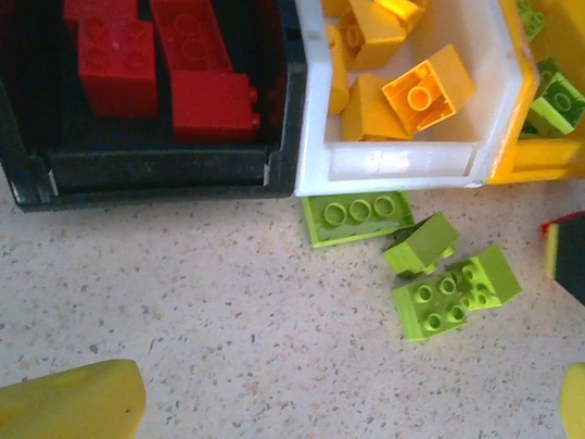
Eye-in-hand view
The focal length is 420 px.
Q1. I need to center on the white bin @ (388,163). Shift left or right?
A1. right

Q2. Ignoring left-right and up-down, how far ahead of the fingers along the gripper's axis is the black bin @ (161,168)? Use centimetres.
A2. 11.1 cm

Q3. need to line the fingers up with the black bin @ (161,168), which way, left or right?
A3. left

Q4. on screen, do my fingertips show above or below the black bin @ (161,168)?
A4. below

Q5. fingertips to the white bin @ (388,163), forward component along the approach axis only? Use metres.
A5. 0.153 m

